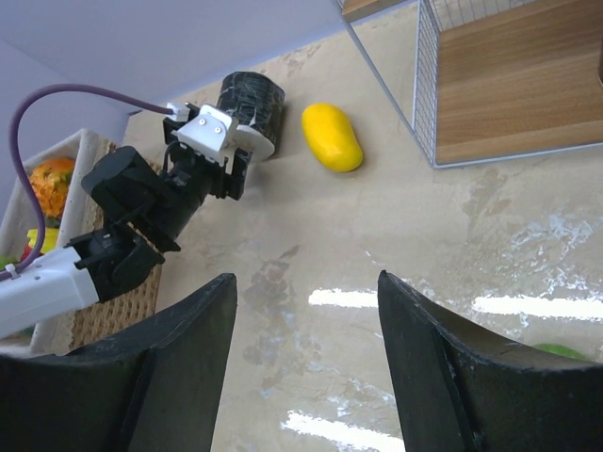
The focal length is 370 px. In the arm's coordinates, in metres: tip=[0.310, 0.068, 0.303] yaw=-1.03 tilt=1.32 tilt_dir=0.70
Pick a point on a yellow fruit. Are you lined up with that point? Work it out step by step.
Yellow fruit: pixel (330, 136)
Spot straight below the gripper: (463, 341)
Gap right in the picture ≈ -0.112 m
Gap up in the picture ≈ 0.258 m
Picture right, in the arm's axes = (cos(yaw), sin(yaw)) = (cos(-1.03), sin(-1.03)) = (0.515, -0.857)
Picture up, in the arm's axes = (-sin(yaw), cos(yaw)) = (0.857, 0.515)
Move = gap right · picture right + gap up · picture up = -0.112 · (0.515, -0.857) + 0.258 · (0.857, 0.515) = (0.163, 0.229) m
New position = tip + move = (0.310, 0.068) + (0.163, 0.229) = (0.473, 0.297) m
Length of the move = √(0.163² + 0.229²) = 0.281 m
Lined up (within 0.02 m)? 0.281 ≥ 0.02, so no
